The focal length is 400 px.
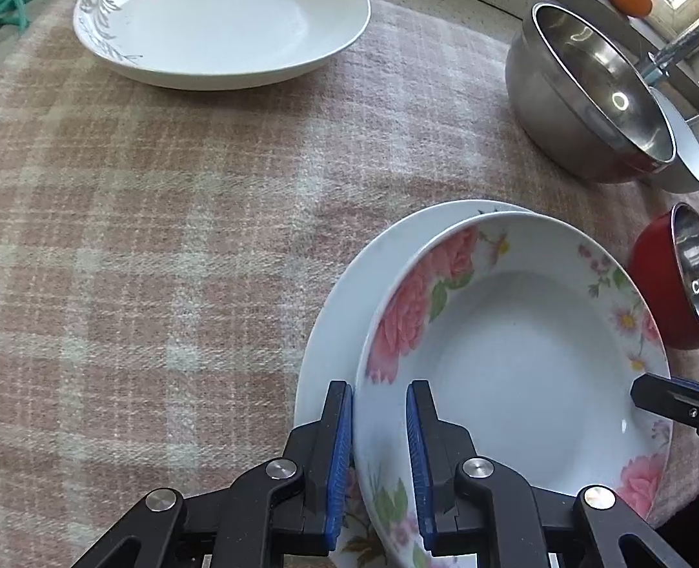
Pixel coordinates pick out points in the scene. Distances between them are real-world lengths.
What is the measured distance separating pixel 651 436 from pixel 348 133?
230mm

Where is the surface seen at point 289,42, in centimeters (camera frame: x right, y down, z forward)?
(-3.9, -14.8, 21.0)

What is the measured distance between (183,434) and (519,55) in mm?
271

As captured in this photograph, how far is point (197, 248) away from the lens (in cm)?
15.9

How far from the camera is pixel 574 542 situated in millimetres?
59

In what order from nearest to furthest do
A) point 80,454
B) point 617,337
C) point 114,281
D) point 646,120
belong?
point 80,454 < point 114,281 < point 617,337 < point 646,120

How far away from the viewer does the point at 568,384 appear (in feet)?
0.580

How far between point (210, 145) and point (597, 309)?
0.210m

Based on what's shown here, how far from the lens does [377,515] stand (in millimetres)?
103

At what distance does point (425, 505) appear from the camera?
7.2 centimetres

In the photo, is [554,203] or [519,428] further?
[554,203]

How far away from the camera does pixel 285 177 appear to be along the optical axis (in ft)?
0.585

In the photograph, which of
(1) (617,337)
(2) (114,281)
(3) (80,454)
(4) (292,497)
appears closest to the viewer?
(4) (292,497)

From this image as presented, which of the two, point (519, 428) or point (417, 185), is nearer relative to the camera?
point (519, 428)

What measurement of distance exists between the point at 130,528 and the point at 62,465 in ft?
0.313

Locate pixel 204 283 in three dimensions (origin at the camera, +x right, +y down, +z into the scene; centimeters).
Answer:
(-6.0, 0.0, 15.5)

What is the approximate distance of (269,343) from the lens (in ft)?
0.507

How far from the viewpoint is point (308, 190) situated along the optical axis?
177 millimetres

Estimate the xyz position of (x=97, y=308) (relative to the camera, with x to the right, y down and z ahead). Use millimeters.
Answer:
(-103, 10, 139)

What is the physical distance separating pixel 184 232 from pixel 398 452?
0.122 meters

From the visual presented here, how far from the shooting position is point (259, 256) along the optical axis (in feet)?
0.533

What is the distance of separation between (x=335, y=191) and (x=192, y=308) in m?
0.084

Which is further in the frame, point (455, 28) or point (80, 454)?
point (455, 28)
